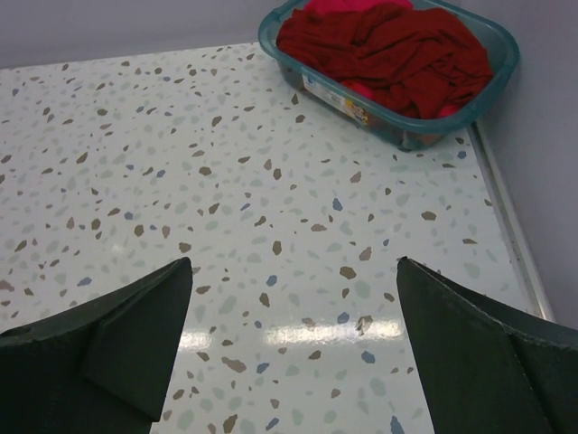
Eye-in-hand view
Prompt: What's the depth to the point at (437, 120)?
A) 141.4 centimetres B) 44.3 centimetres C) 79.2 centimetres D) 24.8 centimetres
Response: B

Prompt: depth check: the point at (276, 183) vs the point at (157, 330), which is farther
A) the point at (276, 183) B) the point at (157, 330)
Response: A

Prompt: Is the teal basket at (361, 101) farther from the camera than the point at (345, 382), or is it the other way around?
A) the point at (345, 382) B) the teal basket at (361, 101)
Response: B

